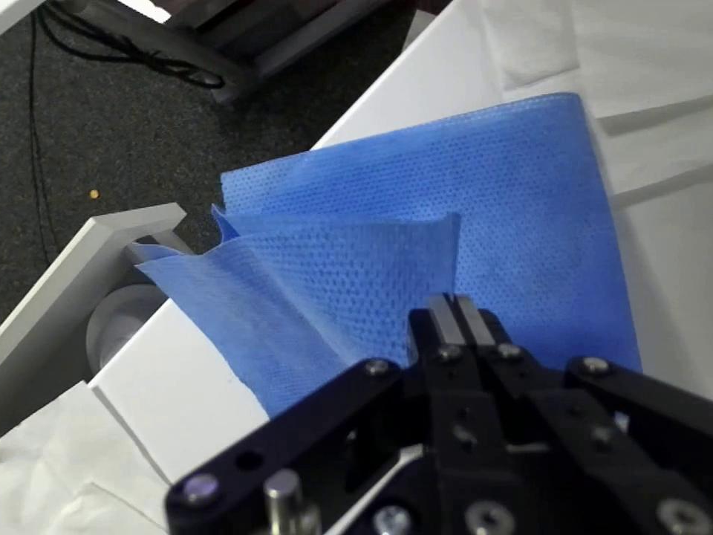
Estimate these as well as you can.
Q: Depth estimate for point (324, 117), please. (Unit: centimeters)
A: around 123.1 centimeters
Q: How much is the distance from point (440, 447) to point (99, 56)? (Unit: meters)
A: around 1.374 meters
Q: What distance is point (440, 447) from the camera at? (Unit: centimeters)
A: around 8.7 centimeters
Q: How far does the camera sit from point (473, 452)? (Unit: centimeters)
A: around 8.6 centimeters
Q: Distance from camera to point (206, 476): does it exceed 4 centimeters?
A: yes
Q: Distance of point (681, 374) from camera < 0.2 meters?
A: no
